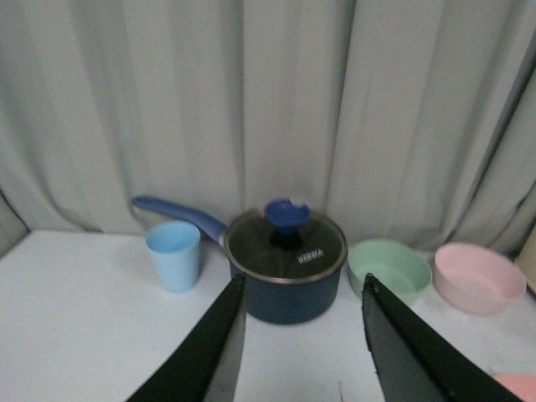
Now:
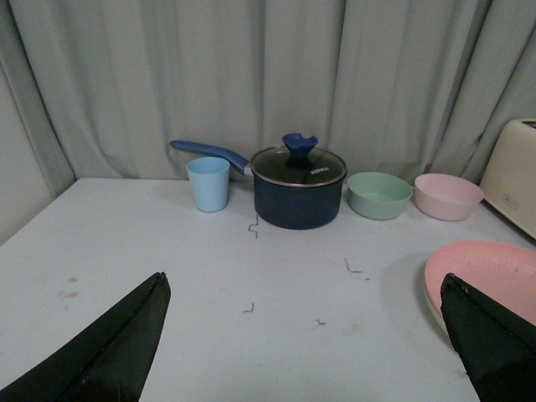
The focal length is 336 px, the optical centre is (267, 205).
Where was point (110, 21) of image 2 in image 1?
[43, 58]
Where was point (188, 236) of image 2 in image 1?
[141, 332]
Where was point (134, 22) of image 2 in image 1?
[73, 59]
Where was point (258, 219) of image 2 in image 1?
hidden
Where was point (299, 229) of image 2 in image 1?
[283, 325]
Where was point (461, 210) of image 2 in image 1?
[496, 304]
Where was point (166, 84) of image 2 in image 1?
[122, 132]
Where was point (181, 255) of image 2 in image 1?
[126, 366]
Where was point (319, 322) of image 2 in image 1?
out of view
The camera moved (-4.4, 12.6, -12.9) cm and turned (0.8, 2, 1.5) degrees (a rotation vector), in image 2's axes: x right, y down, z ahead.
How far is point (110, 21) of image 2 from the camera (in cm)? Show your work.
Same point in image 1: (43, 58)
Lens distortion: small
Without the rotation = (43, 58) rotated by (-0.8, -2, -1.5) degrees = (23, 66)
Parallax in x = 23 - 110 = -87 px
Pixels from centre = 23 - 267 = -244 px
Depth = (focal length × move right - pixels from centre × move ahead) / parallax = (336 × (-4.4) - (-244) × (-12.9)) / (-87) = (-1478.4 - 3147.6) / (-87) = -4626 / (-87) = 53.2 cm
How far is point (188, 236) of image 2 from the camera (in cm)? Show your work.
Same point in image 1: (141, 332)
Lens distortion: small
Without the rotation = (141, 332) rotated by (-0.8, -2, -1.5) degrees = (130, 343)
Parallax in y = 343 - 236 = 107 px
Pixels from centre = 343 - 205 = 138 px
Depth = (focal length × move down - pixels from centre × move ahead) / parallax = (336 × 12.6 - 138 × (-12.9)) / 107 = (4233.6 - (-1780.2)) / 107 = 6013.8 / 107 = 56.2 cm
